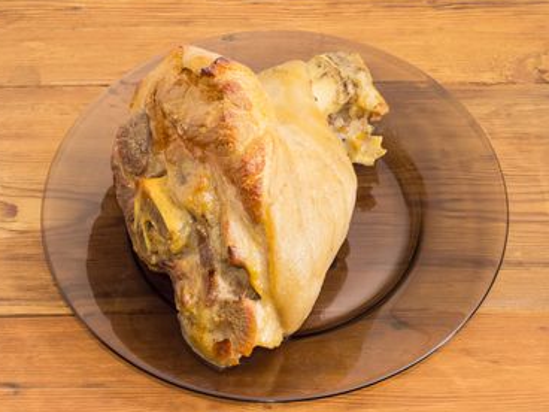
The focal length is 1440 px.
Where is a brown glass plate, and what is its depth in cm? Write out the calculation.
Pixel: (369, 278)
Edges: (51, 269), (503, 220)
Size in pixels = √((503 − 51)² + (269 − 220)²) = 455 px
True size ≈ 26.3 cm
Distance = focal length × true size ÷ size in pixels = 1440 × 26.3 ÷ 455 = 83.2 cm
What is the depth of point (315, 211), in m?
0.77
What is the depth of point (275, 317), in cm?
77.6
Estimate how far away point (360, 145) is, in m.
0.88
